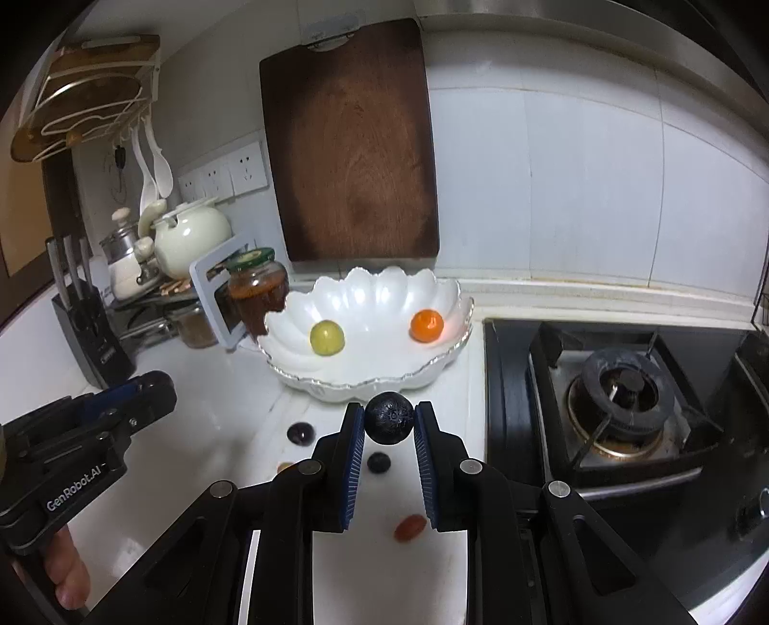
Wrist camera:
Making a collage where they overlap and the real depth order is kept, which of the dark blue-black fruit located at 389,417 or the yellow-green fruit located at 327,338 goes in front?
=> the dark blue-black fruit
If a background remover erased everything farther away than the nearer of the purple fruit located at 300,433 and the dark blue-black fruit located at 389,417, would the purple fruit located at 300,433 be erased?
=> yes
